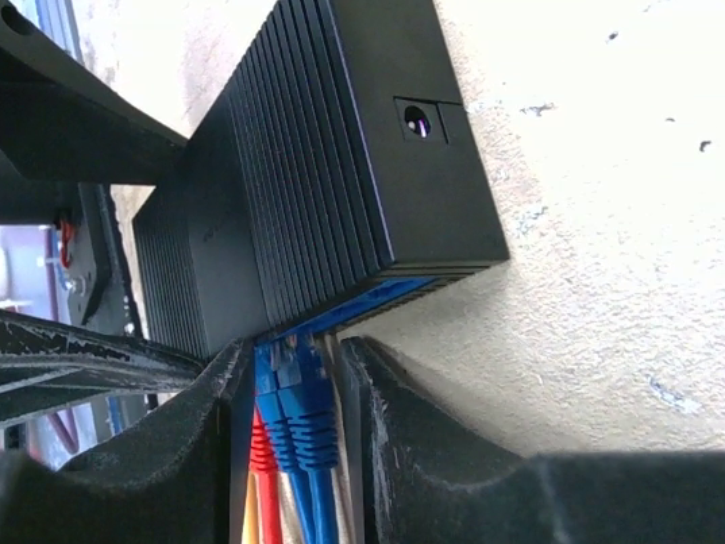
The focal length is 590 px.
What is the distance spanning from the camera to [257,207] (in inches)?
5.48

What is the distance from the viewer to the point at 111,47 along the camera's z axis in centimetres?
33.2

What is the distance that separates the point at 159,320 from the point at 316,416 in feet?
0.241

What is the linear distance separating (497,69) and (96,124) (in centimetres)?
12.3

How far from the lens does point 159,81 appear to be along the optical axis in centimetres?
26.7

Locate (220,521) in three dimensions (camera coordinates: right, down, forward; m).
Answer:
(-0.020, 0.036, 0.081)

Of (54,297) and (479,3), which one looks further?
(54,297)

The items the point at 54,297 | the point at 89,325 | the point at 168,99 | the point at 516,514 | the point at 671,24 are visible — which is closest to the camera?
the point at 516,514

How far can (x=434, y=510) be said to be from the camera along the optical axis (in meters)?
0.054

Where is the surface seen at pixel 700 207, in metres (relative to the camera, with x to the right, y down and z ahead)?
(0.048, -0.009, 0.088)

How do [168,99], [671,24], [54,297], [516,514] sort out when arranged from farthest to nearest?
[54,297] → [168,99] → [671,24] → [516,514]

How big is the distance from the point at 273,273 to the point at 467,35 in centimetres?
6.5

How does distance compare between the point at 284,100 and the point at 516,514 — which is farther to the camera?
the point at 284,100

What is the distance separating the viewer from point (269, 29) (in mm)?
131

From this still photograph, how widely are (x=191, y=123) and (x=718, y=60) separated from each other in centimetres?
19.6

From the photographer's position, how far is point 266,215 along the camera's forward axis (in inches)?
5.35

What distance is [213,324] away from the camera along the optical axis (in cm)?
16.2

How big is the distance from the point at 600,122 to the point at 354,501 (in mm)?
87

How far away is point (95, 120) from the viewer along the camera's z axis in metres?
0.172

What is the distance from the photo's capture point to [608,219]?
9.9 cm

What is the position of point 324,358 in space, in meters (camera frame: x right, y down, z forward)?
(-0.011, 0.024, 0.163)

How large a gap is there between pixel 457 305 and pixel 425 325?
0.011 metres
